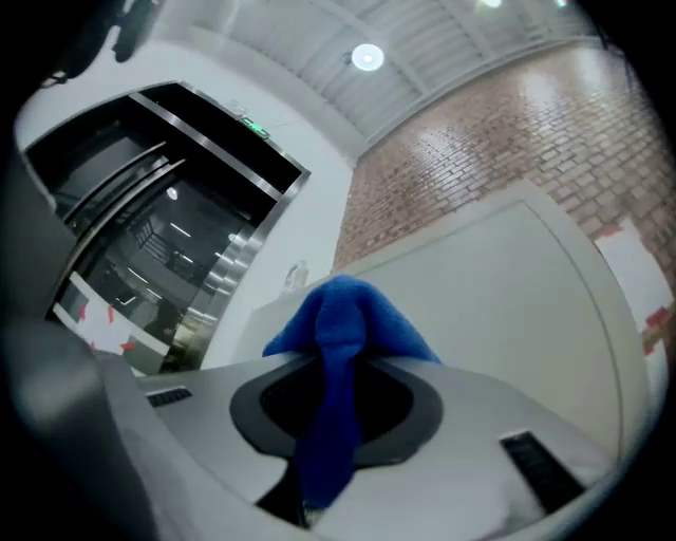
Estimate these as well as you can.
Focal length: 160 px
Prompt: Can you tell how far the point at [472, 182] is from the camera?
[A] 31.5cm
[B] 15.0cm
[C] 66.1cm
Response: [C] 66.1cm

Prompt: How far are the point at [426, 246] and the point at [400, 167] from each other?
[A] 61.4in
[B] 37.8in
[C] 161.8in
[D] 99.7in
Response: [A] 61.4in

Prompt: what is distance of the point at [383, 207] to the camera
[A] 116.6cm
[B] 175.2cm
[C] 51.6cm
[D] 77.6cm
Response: [A] 116.6cm

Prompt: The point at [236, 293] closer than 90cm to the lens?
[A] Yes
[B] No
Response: [A] Yes

